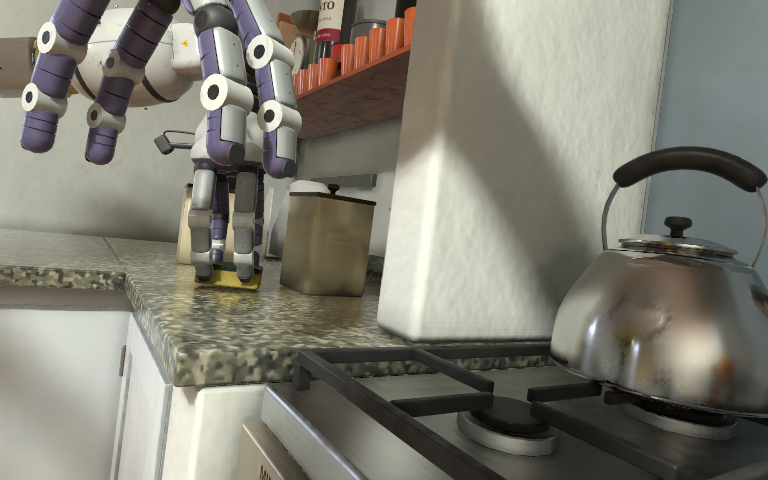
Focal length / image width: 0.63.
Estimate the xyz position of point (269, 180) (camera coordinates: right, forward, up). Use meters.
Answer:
(-0.428, 1.832, 0.223)

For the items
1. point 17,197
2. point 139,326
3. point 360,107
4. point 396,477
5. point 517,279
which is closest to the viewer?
point 396,477

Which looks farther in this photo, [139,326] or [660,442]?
[139,326]

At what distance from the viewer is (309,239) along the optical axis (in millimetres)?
790

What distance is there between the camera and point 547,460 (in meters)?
0.33

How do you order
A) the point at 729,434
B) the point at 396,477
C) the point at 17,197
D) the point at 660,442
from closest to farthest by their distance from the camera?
1. the point at 396,477
2. the point at 660,442
3. the point at 729,434
4. the point at 17,197

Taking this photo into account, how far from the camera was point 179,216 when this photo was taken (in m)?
1.64

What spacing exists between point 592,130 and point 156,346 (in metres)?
0.58

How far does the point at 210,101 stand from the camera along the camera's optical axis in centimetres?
33.4

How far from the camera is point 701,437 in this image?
1.351 ft

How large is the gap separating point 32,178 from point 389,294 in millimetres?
1304

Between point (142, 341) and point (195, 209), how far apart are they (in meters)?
0.19

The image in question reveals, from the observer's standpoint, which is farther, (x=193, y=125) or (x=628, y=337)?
(x=193, y=125)

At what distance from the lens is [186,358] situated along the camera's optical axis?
39.1cm

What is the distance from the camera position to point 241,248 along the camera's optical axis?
2.289 feet

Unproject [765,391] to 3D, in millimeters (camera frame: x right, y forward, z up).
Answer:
(291, 373, -115)

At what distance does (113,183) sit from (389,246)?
126.7 cm

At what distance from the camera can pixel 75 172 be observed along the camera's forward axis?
1.44 metres

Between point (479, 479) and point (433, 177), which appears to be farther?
point (433, 177)

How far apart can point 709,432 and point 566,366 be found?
0.12 m

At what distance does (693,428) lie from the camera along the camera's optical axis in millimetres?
412

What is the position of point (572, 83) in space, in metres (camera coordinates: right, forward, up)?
(0.237, 0.615, 0.196)

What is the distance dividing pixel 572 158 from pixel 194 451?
53.3cm
